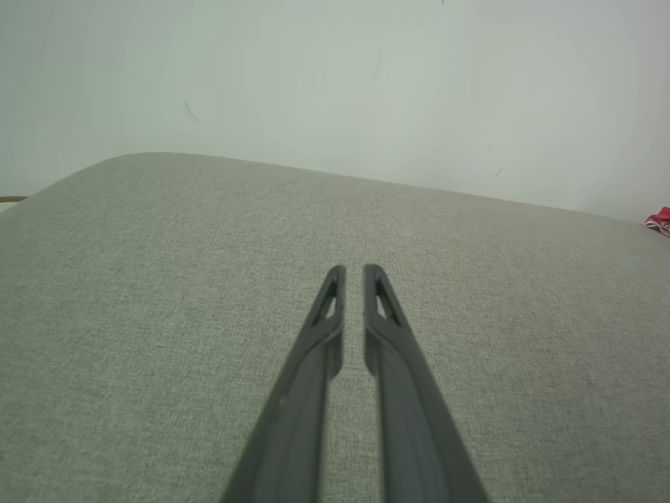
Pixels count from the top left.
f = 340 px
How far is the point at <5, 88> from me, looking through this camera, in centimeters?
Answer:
The point at <5, 88> has a depth from the camera of 55.7 cm.
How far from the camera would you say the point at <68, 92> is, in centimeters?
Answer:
In this image, the depth of the point at <68, 92> is roughly 56.0 cm.
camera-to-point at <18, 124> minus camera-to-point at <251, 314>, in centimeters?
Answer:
From the viewpoint, the point at <18, 124> is farther than the point at <251, 314> by approximately 37.3 cm.
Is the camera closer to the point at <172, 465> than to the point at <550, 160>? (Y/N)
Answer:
Y
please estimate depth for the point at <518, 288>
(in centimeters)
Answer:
From the viewpoint of this photo, the point at <518, 288> is 26.1 cm away.
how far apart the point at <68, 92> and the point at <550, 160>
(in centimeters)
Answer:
A string stretched from the point at <68, 92> to the point at <550, 160> would measure 84.1 cm.
